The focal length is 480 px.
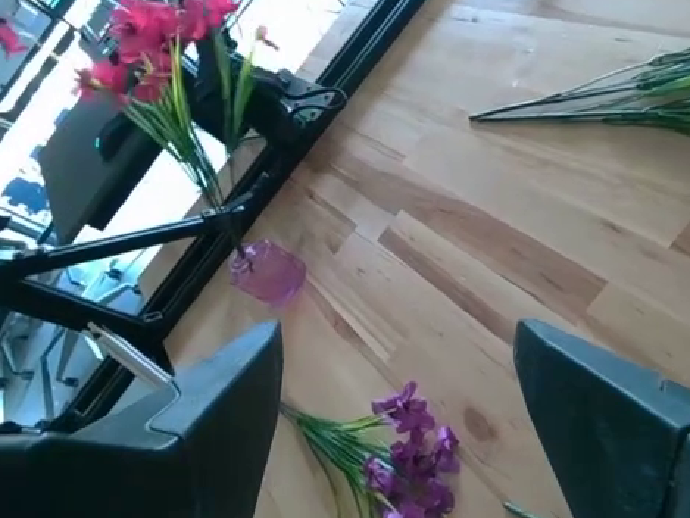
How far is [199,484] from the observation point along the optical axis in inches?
2.48

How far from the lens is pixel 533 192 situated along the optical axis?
1.436 ft

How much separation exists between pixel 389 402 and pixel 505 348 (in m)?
0.106

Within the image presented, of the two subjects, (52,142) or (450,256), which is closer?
(450,256)

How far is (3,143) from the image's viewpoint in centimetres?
273.2

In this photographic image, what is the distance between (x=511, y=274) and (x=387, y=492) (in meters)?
0.208

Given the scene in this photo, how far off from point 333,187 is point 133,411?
569mm

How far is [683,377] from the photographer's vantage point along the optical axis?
307mm

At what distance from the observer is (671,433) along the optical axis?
5.9 centimetres

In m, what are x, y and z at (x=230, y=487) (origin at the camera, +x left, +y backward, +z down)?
(0.018, -0.074, 0.035)

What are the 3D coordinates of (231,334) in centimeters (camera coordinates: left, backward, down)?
(14.5, -62.5, 9.8)

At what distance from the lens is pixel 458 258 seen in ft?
1.504

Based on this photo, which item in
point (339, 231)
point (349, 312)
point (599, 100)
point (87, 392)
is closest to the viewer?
point (599, 100)

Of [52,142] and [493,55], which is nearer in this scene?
[493,55]

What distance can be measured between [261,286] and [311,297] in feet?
0.193

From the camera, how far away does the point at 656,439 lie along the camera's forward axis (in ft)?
0.202

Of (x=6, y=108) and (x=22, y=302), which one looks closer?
(x=22, y=302)

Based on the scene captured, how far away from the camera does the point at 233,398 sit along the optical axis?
7.3cm

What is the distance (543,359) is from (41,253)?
630mm

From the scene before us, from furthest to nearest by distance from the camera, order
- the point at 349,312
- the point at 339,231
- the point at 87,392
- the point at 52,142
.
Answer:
the point at 52,142
the point at 87,392
the point at 339,231
the point at 349,312

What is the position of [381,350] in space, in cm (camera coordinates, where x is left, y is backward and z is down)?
(-3.7, -46.9, 9.0)

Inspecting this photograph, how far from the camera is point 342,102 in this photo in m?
0.679

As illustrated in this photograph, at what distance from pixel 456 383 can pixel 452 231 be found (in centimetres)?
15.2
